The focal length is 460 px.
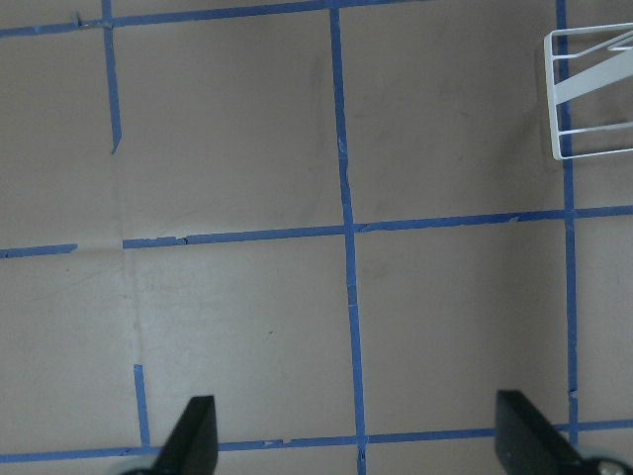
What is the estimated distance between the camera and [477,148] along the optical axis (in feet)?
1.621

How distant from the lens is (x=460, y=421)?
51.8 cm

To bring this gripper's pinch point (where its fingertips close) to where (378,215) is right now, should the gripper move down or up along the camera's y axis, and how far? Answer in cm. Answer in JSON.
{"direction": "up", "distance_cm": 8.2}

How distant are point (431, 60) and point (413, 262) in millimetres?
216

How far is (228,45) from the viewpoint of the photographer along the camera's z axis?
1.612 feet

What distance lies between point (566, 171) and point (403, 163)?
0.175 meters

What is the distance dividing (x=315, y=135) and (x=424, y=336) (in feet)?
0.830

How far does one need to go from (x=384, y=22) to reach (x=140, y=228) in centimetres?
34.4

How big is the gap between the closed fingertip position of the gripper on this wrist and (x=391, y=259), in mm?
354

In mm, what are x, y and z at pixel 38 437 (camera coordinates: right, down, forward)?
(-326, 233, 531)

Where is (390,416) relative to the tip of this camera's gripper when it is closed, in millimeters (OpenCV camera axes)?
(69, 144, 359)

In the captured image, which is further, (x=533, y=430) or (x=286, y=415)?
(x=286, y=415)

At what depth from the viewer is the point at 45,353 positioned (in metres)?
0.523

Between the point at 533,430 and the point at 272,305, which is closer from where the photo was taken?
the point at 533,430

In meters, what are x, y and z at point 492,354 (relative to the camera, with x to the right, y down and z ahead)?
(0.193, 0.130, 0.511)

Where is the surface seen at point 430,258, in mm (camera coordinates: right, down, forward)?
(123, 23, 504)

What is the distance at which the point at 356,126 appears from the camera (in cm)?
49.5

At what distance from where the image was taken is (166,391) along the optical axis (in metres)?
0.523

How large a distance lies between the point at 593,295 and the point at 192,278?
1.452ft

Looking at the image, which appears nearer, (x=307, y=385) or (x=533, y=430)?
(x=533, y=430)

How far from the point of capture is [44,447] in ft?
1.744

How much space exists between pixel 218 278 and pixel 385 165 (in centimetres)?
22.2

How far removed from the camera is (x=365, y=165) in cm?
49.8

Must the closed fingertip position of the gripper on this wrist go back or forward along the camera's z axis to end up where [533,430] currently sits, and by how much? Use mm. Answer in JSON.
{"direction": "back", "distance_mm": 41}

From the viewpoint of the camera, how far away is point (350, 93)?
19.39 inches
